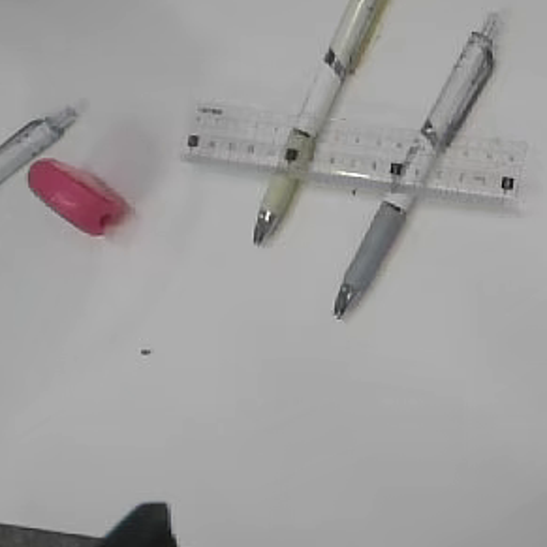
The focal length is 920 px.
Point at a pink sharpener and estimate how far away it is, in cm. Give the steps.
Position in the image: (76, 196)
Opposite edges: (34, 162), (115, 225)
Apparent size = √((115 - 34)² + (225 - 162)²) = 103 px
Physical size ≈ 4.7 cm
Distance = focal length · physical size / apparent size = 920 · 4.7 / 103 = 42.0 cm
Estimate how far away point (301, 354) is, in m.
0.418
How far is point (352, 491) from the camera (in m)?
0.404
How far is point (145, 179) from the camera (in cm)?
45.1
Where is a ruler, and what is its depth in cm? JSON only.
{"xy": [361, 151], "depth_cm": 41.4}
